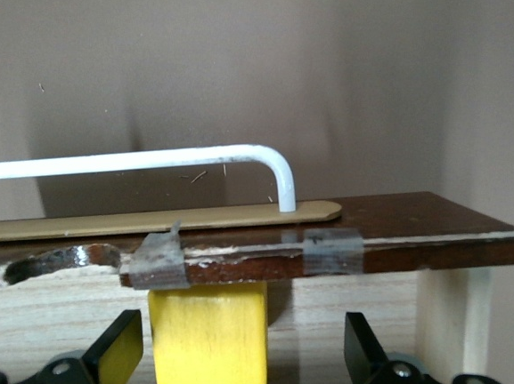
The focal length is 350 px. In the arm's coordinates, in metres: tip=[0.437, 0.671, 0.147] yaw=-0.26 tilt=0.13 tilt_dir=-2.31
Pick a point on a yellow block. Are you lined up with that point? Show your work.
Yellow block: at (210, 336)
Spot straight below the gripper: (246, 320)
Error right in the picture ≈ -0.013 m
Error up in the picture ≈ 0.004 m
Picture right, in the arm's axes = (cos(yaw), sin(yaw)) = (cos(-0.26), sin(-0.26)) = (0.966, -0.257)
Picture up, in the arm's axes = (-sin(yaw), cos(yaw)) = (0.257, 0.966)
Move = error right * picture right + error up * picture up = -0.013 * (0.966, -0.257) + 0.004 * (0.257, 0.966) = (-0.012, 0.007) m
New position = tip + move = (0.437, 0.671) + (-0.012, 0.007) = (0.425, 0.678) m
Length of the move = sqrt((-0.012)^2 + 0.007^2) = 0.014 m
Lined up (within 0.02 m)? 0.014 < 0.02, so yes
